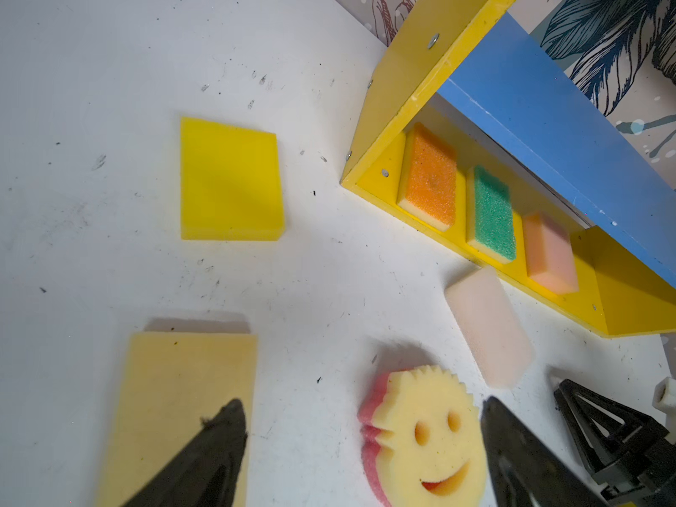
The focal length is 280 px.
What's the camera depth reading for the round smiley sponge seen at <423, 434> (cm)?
21.5

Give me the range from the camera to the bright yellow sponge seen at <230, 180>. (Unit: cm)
22.2

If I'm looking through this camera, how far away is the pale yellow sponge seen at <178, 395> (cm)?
17.2

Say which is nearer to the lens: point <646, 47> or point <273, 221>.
point <273, 221>

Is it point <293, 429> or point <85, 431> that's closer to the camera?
point <85, 431>

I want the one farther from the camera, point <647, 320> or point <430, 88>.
point <647, 320>

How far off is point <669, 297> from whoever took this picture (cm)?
37.8

